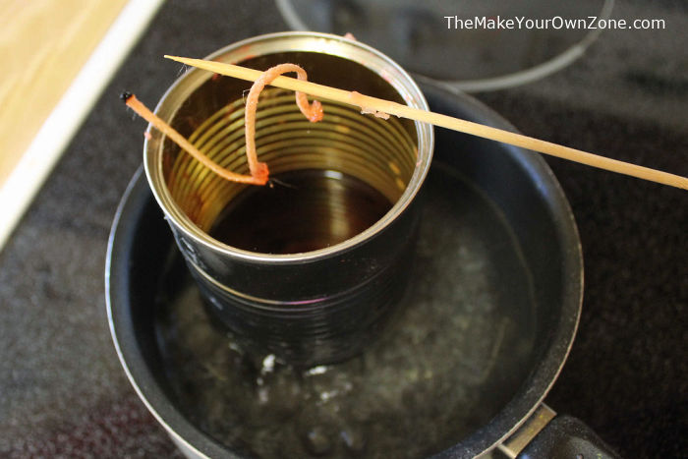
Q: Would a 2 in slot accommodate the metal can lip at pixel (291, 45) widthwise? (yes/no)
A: No
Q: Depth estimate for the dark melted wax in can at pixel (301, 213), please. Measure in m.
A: The dark melted wax in can at pixel (301, 213) sits 0.326 m from the camera.
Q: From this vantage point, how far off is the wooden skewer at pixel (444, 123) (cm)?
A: Seen from the camera, the wooden skewer at pixel (444, 123) lies at a depth of 25.5 cm.
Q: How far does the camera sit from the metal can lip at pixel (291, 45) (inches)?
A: The metal can lip at pixel (291, 45) lies at roughly 11.4 in from the camera.
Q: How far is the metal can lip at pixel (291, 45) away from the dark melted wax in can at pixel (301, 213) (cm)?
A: As the crow flies, the metal can lip at pixel (291, 45) to the dark melted wax in can at pixel (301, 213) is 6.0 cm.
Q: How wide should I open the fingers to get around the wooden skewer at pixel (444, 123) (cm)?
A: Width-wise, the wooden skewer at pixel (444, 123) comes in at 0.3 cm.
